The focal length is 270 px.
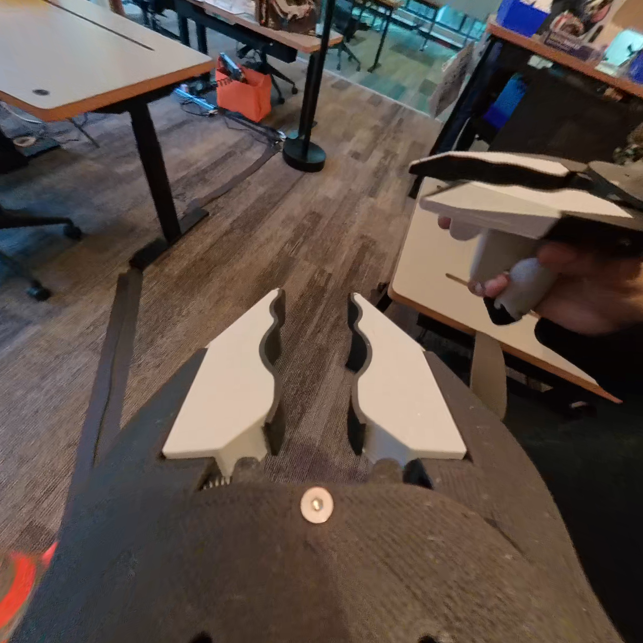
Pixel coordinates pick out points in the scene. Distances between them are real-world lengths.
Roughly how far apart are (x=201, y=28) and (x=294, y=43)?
110.2cm

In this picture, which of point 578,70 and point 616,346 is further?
point 578,70

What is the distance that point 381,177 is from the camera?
2518 millimetres

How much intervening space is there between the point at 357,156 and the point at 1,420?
2977mm

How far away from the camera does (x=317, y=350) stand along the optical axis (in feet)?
4.57

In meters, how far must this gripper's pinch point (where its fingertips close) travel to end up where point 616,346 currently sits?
0.26

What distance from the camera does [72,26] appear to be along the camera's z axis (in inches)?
39.46

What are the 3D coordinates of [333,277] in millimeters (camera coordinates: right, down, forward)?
(75, -279, 1699)

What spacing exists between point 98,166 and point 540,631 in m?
2.45

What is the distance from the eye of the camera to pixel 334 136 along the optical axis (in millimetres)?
2736

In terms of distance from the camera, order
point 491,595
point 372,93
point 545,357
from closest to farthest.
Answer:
1. point 491,595
2. point 545,357
3. point 372,93

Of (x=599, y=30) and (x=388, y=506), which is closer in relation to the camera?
(x=388, y=506)

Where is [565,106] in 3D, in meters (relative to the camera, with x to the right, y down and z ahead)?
(0.999, -0.878, 1.104)

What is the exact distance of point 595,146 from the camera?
3.740ft

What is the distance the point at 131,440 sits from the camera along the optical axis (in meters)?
0.07

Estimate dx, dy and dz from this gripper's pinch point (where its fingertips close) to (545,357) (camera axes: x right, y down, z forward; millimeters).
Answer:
(629, 116, 605)

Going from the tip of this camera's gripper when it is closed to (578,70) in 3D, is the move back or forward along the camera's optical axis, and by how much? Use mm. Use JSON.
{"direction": "forward", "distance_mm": 1385}

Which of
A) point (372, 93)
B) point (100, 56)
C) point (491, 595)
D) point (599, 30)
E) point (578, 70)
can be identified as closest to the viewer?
point (491, 595)

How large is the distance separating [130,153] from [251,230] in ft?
3.42

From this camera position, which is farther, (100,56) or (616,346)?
(100,56)

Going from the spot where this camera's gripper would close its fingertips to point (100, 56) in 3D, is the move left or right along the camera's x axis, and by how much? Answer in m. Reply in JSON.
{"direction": "left", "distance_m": 0.760}

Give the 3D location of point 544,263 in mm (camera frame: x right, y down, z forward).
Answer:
(136, -36, 165)

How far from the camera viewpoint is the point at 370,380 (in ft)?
0.27

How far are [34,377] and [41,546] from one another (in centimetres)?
57.5

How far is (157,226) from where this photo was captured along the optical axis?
157.7cm

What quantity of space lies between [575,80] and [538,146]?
39.79 inches

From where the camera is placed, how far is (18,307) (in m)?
1.16
